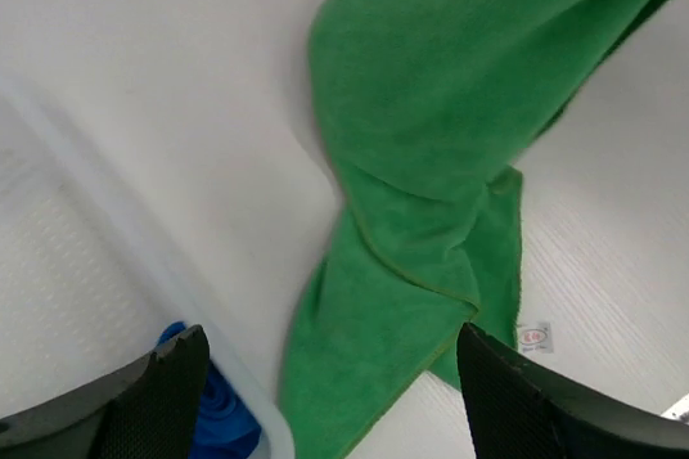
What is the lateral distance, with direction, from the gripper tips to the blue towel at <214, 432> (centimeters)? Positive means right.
-8.2
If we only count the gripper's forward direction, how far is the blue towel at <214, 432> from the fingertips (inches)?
1.9
